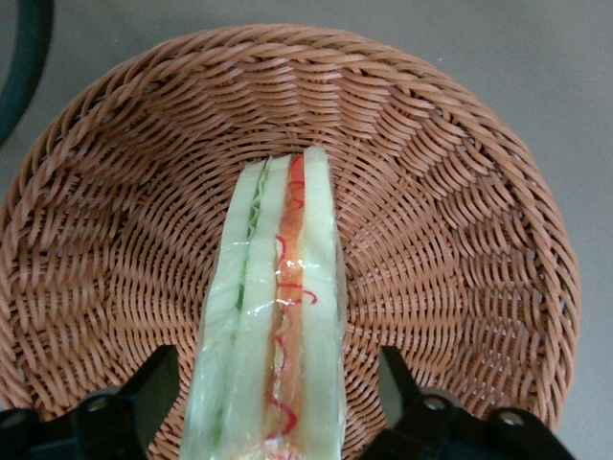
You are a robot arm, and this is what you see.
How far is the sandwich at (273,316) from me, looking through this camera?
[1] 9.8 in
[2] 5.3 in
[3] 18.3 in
[2] 5.3 in
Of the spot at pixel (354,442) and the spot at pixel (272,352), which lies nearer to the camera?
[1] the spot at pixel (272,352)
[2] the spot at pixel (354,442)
[1] the spot at pixel (272,352)
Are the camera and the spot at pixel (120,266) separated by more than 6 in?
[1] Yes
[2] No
[1] Yes
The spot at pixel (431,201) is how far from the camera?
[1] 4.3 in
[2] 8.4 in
[2] 8.4 in
